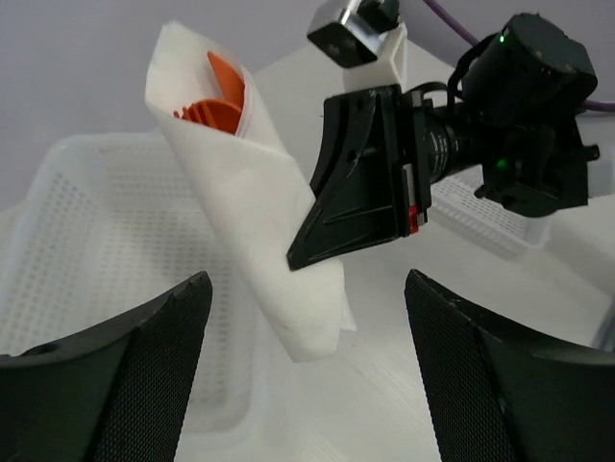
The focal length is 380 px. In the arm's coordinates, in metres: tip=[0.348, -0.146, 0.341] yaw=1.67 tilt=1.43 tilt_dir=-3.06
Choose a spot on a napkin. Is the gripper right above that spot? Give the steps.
Napkin: pixel (255, 196)
Where the gripper would land: (290, 354)
Offset right in the image ≈ -0.025 m
Offset up in the image ≈ 0.062 m
Image right, in the arm's axes = (cos(yaw), sin(yaw)) = (cos(1.67), sin(1.67)) = (-0.099, 0.995)
Image up, in the arm's axes = (-sin(yaw), cos(yaw)) = (-0.995, -0.099)
Move = offset right × image right + offset up × image up = -0.025 × (-0.099, 0.995) + 0.062 × (-0.995, -0.099) = (-0.059, -0.031) m
Goal = tip + move = (0.348, -0.146) + (-0.059, -0.031) = (0.289, -0.177) m
Length of the move = √((-0.059)² + (-0.031)²) = 0.067 m
Lined up (within 0.02 m)? 0.067 ≥ 0.02, so no
